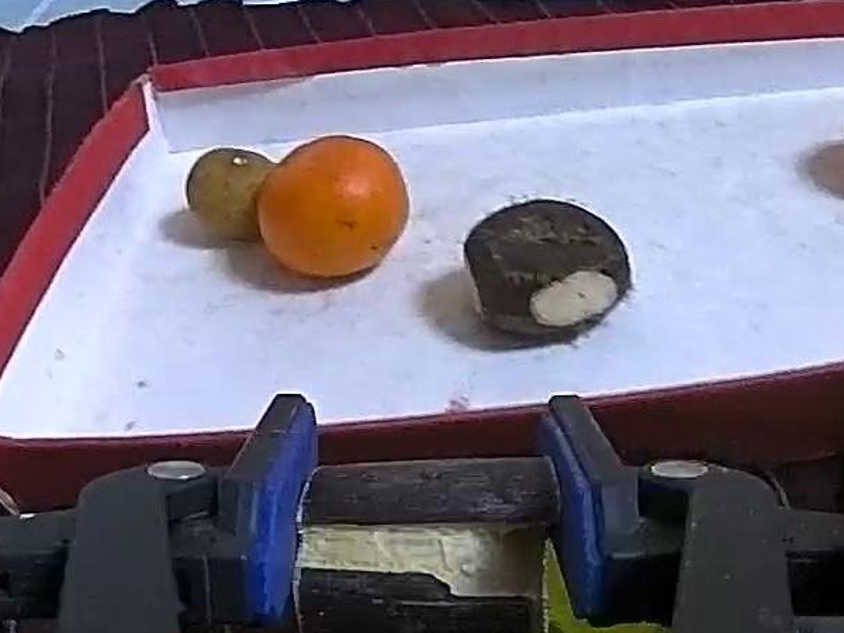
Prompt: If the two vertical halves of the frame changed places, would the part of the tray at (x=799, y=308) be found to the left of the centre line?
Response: yes

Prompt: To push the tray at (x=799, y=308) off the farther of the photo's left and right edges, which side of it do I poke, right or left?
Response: right

